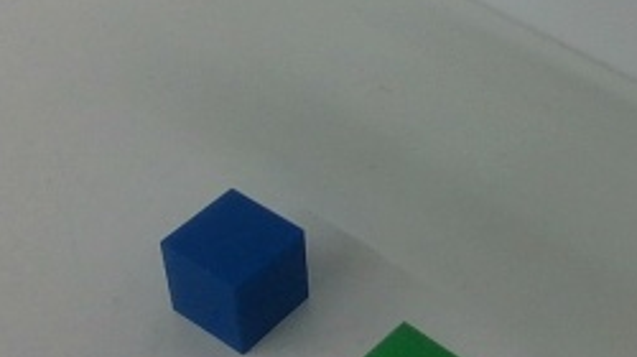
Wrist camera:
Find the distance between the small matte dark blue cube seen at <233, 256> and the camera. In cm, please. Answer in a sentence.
From the lens, the small matte dark blue cube seen at <233, 256> is about 54.8 centimetres away.
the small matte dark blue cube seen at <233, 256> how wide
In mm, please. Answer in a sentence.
Width-wise, the small matte dark blue cube seen at <233, 256> comes in at 71 millimetres.
